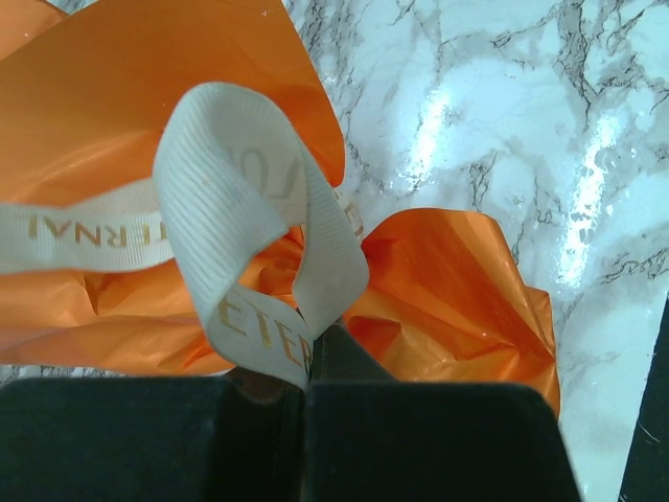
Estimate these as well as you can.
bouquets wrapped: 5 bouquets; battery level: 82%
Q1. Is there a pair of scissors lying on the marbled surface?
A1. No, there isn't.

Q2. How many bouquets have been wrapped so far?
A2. 5 bouquets

Q3. Would you say the ribbon at pixel (94, 235) lies more than 4 inches from where the camera is?
A3. Yes.

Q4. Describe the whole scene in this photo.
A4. Crumpled shiny orange wrapping lies on a glossy white marbled surface, with a looped white ribbon bearing gold lettering on it. Dark gripper jaws come in from the bottom edge, close to where the wrapping is gathered. Bright reflections show on the surface at the right.

Q5. Please report the distance between the lens and the spot at (622, 222). Answer in inches. Leave out the unit.
A5. 9.0

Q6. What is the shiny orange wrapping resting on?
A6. The orange wrapping is resting on a white surface with dark marble veining.

Q7. The ribbon at pixel (94, 235) to the spot at (622, 222), how far? Answer in inches. Leave out the unit.
A7. 10.4

Q8. What distance separates the spot at (603, 360) from the camera? Answer in inches. Leave out the unit.
A8. 8.6

